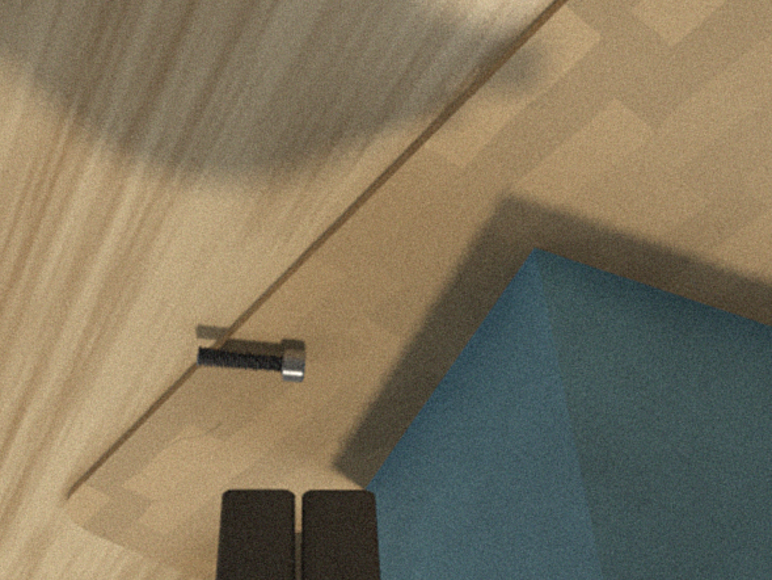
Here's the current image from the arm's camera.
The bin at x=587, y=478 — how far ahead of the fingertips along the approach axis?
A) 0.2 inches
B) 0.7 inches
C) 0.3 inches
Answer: B)
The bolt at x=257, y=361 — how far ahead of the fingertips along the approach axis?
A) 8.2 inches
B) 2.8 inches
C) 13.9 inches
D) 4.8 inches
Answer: B)
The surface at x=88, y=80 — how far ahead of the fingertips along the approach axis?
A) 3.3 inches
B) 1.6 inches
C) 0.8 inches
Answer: A)
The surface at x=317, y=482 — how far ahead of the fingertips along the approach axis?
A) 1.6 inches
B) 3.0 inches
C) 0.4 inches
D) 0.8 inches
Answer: B)
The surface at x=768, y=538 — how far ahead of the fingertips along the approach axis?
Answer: 0.5 inches
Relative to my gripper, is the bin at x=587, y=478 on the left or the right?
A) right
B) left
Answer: A)
